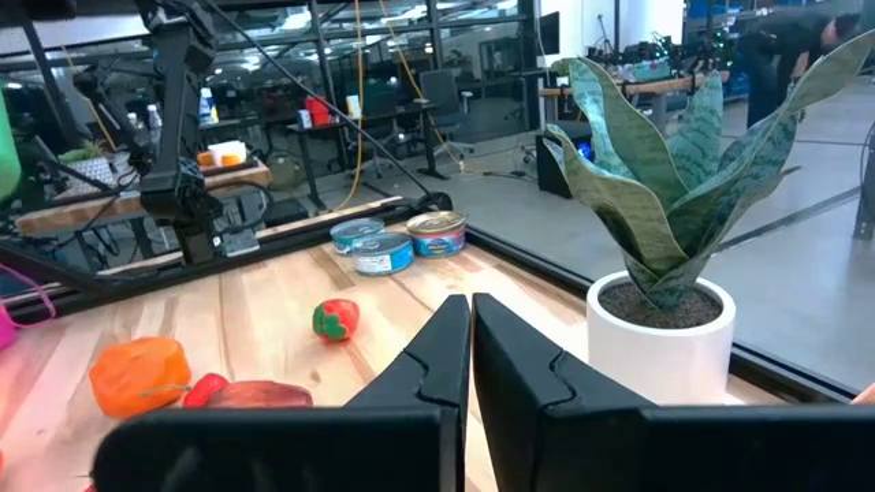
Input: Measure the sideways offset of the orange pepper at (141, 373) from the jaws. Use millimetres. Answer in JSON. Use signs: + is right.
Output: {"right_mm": -257}
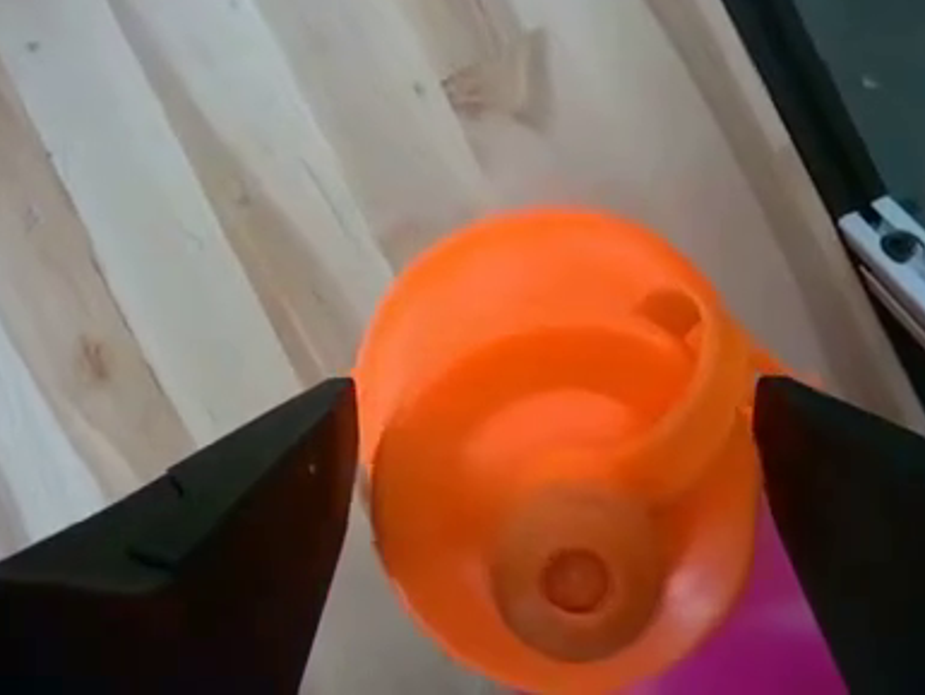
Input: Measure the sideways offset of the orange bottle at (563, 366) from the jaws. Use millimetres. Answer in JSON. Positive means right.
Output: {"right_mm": -2}
